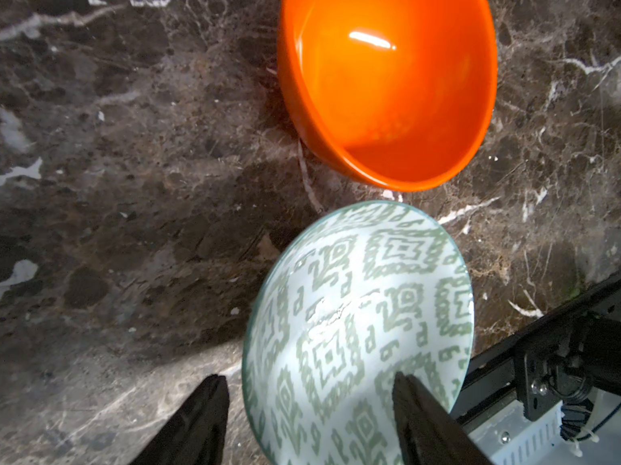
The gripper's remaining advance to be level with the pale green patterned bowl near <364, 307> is 7cm.
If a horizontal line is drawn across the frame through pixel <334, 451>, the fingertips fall above it.
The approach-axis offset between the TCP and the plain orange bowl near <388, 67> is 12cm.
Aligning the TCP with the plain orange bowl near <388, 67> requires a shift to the right.
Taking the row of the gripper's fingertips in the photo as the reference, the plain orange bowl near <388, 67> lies above it.
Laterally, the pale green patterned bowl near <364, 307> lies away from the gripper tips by 3cm to the right.
